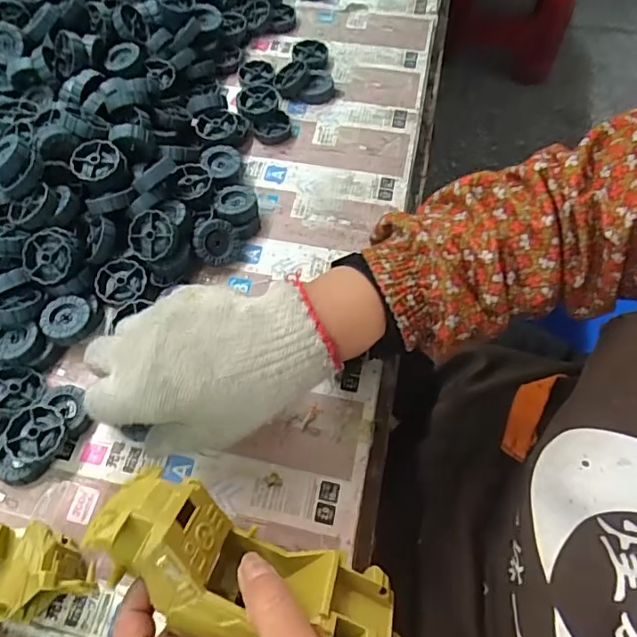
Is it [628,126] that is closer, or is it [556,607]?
[556,607]

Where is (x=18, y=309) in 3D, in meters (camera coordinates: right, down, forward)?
(-0.225, -0.007, 0.375)

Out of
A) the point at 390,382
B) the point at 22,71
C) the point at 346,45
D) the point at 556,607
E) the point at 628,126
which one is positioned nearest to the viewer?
the point at 556,607

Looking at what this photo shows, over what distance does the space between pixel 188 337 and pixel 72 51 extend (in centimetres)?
34.1

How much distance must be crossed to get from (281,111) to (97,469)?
36.7 cm

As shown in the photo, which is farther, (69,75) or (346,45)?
(346,45)

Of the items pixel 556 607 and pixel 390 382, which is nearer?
pixel 556 607

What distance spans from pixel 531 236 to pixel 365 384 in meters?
0.155

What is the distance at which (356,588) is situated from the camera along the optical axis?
27.6cm

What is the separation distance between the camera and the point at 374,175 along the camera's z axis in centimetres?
49.1

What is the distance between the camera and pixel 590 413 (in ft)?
0.903

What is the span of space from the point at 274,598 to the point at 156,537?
0.207ft

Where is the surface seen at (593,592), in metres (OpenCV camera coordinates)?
(0.134, 0.134, 0.263)

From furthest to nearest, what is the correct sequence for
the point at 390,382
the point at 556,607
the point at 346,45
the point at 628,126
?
1. the point at 346,45
2. the point at 390,382
3. the point at 628,126
4. the point at 556,607

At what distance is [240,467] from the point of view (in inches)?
14.13

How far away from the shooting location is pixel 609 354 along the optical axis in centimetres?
27.7

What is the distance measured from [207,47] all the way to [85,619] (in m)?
0.527

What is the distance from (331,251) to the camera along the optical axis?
0.452 metres

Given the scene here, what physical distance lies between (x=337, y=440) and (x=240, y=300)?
0.419 feet

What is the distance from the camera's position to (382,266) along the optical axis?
0.317 meters

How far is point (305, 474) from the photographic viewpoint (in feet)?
1.183

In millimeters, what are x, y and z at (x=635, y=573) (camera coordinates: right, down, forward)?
(147, 118, 250)

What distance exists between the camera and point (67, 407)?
366 millimetres
